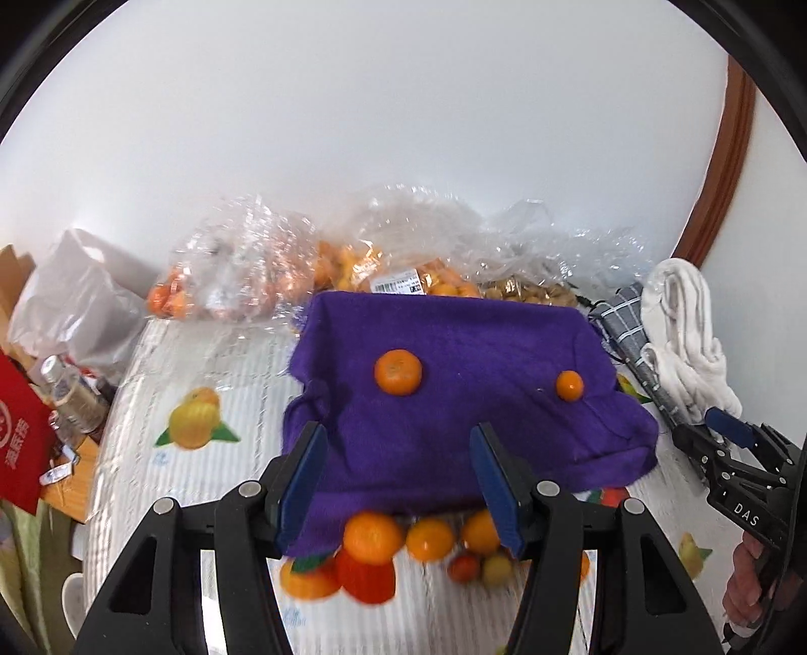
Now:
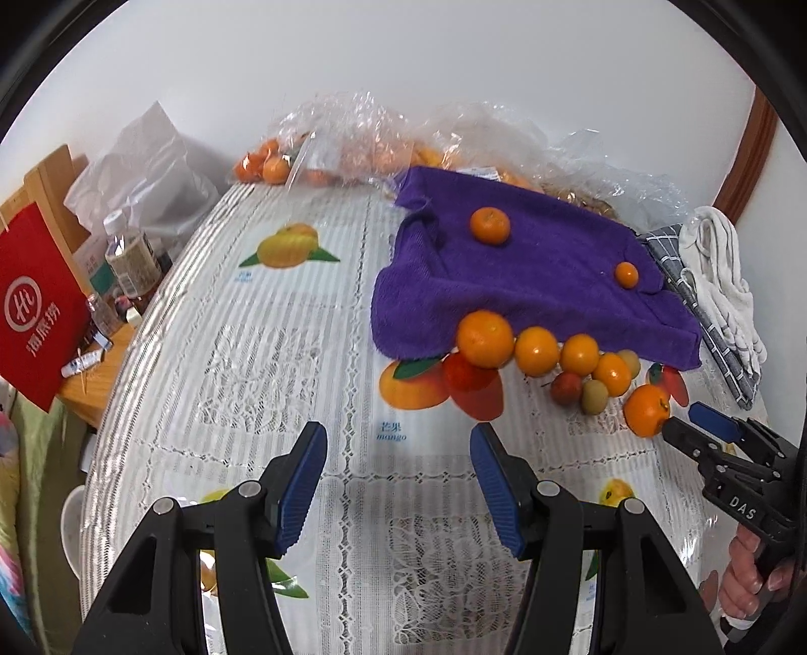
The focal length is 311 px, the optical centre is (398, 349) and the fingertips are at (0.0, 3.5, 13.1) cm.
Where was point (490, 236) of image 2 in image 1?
[397, 388]
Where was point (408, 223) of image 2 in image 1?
[293, 407]
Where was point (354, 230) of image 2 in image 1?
[254, 393]
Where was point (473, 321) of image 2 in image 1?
[356, 529]
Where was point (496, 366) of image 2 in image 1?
[385, 562]
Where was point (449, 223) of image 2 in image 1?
[353, 371]
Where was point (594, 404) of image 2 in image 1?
[494, 578]
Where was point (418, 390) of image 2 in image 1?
[313, 584]
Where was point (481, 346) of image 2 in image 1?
[364, 554]
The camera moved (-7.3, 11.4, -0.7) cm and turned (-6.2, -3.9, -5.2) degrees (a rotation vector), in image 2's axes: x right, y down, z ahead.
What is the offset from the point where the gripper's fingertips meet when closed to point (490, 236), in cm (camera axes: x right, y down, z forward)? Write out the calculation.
In image 1: (397, 388)
Lens distortion: too large to triangulate
Estimated depth ≈ 27.3 cm
Right of the camera ≈ 8.7 cm
Down from the camera ≈ -10.8 cm
From the fingertips = (right, down, depth) - fingertips = (8.7, -10.8, 27.3) - (0.0, 3.5, 13.1) = (8.7, -14.3, 14.2) cm
If I closed now, would that point be between the fingertips? no
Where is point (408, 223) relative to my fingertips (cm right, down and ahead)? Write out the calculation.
In image 1: (293, 407)
Lens distortion: too large to triangulate
Estimated depth ≈ 23.2 cm
Right of the camera ≈ 0.7 cm
Down from the camera ≈ -10.0 cm
From the fingertips = (right, down, depth) - fingertips = (0.7, -10.0, 23.2) - (0.0, 3.5, 13.1) = (0.7, -13.5, 10.1) cm
If I closed now, would that point be between the fingertips? no
